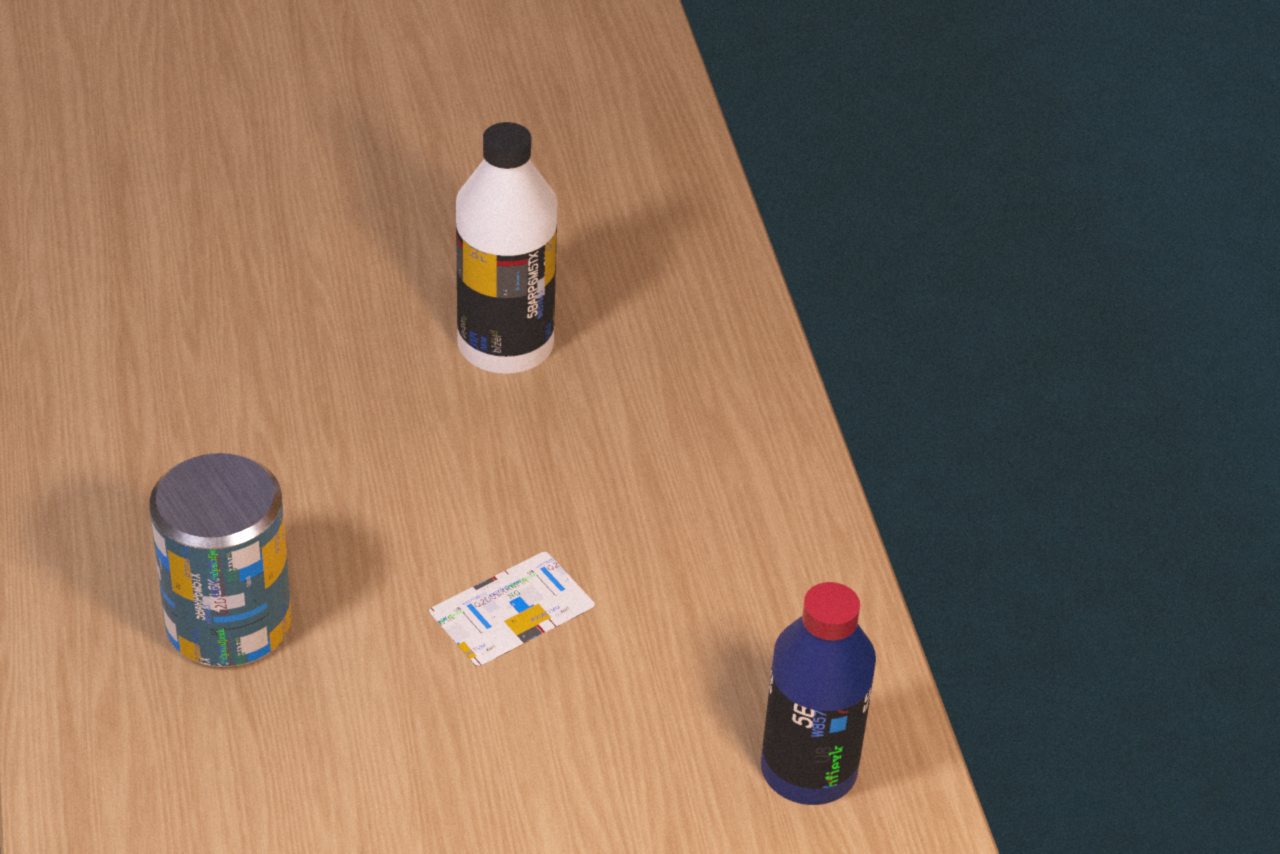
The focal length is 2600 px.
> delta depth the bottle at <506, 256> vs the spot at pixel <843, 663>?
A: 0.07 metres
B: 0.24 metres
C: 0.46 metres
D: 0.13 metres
B
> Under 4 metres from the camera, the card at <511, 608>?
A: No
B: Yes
B
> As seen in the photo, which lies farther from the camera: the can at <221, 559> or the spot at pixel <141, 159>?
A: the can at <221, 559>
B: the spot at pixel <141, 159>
B
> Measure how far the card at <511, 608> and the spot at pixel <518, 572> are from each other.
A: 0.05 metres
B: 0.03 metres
B
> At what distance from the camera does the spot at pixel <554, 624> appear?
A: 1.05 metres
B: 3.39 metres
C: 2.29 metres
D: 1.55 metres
D
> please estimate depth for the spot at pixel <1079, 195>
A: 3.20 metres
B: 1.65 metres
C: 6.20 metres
A
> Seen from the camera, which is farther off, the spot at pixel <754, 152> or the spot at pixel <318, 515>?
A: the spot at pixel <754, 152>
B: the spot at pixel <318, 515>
A
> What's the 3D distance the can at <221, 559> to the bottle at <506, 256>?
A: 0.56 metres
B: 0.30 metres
B
